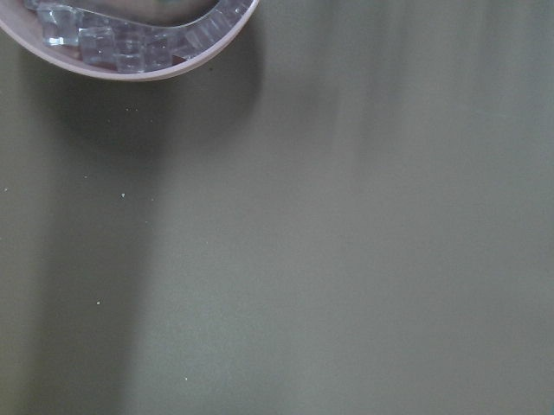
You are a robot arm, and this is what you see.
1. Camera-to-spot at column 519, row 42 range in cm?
About 37.4 cm from the camera.
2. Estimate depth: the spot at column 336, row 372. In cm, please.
Estimated at 37.7 cm.
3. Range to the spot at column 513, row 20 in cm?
Roughly 37.2 cm.
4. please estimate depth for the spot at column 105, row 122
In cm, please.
Maybe 34.3 cm.
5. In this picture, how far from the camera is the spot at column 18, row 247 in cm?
34.3 cm.
